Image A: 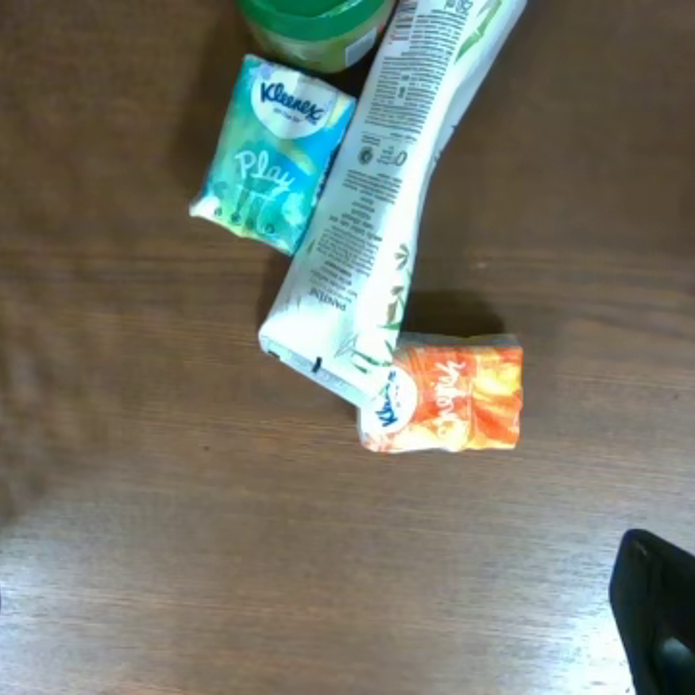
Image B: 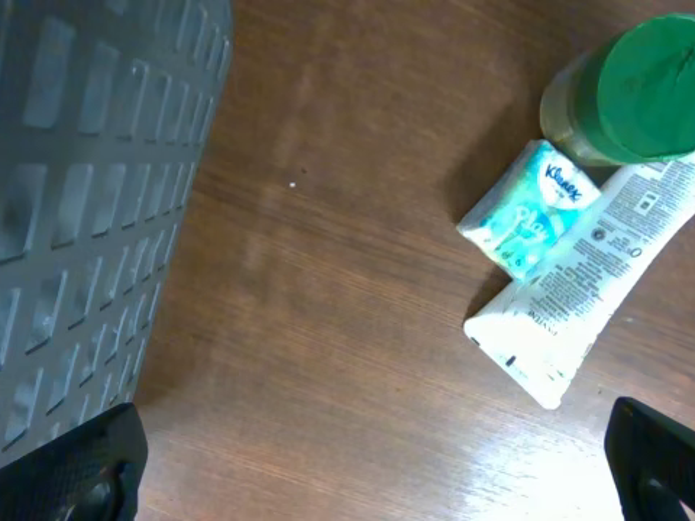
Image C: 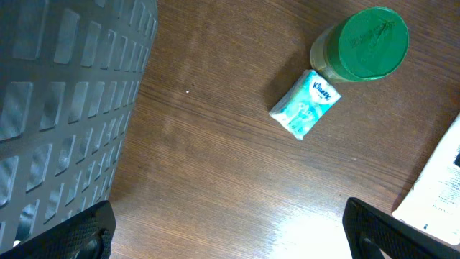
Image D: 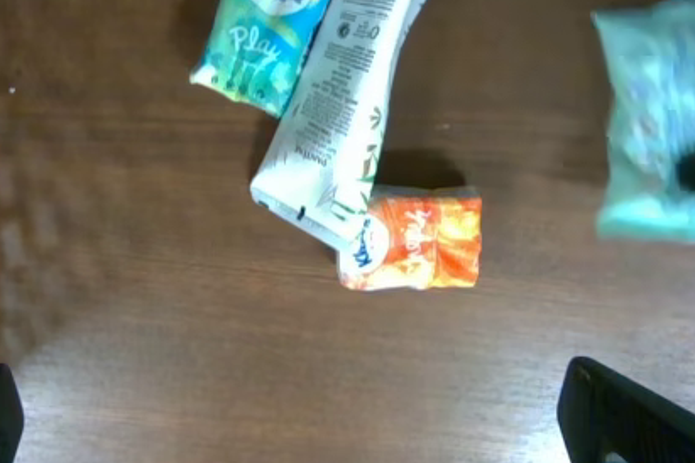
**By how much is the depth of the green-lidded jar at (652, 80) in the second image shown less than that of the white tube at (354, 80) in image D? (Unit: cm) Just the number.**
4.2

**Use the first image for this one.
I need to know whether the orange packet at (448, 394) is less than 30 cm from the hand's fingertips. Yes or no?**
yes

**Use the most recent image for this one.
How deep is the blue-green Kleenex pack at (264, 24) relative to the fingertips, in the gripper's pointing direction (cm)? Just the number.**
20.7

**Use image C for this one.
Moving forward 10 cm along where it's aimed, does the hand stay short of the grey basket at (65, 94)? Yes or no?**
no

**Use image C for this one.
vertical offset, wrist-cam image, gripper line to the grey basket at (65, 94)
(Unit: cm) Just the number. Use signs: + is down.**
-3.4

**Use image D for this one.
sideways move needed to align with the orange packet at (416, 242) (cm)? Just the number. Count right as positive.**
6.5

